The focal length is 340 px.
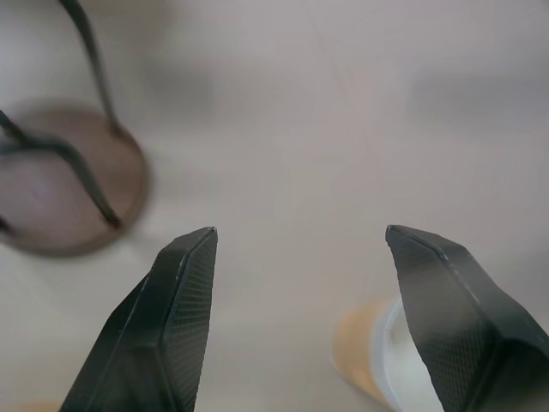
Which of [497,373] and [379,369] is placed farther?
[379,369]

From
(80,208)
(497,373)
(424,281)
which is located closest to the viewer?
(497,373)

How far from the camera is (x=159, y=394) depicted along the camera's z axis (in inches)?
2.39

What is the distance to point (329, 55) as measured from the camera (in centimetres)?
32.5

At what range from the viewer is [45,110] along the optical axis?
0.749 feet

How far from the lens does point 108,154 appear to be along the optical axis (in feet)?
0.772

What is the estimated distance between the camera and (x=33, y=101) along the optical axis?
22.8cm

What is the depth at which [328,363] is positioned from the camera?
0.230 meters

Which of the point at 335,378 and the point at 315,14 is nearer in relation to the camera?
the point at 335,378

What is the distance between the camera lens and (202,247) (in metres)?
0.085

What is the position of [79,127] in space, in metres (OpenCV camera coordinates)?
(-0.133, -0.055, 0.233)

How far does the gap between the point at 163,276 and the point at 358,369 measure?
0.532 ft

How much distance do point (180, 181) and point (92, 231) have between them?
0.220 ft

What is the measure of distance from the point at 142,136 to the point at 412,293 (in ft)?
0.717

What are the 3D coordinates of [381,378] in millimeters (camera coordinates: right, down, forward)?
(56, 87, 169)

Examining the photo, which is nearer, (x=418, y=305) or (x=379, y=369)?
(x=418, y=305)

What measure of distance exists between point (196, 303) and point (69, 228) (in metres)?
0.177

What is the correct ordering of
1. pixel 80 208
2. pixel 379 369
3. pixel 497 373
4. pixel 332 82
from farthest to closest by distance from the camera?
pixel 332 82
pixel 80 208
pixel 379 369
pixel 497 373

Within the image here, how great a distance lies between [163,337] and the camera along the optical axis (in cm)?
6.0

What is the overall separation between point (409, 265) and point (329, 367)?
17.1 centimetres

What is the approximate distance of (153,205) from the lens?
236 millimetres

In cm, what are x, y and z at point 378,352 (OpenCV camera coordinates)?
(5.5, 7.4, 17.2)
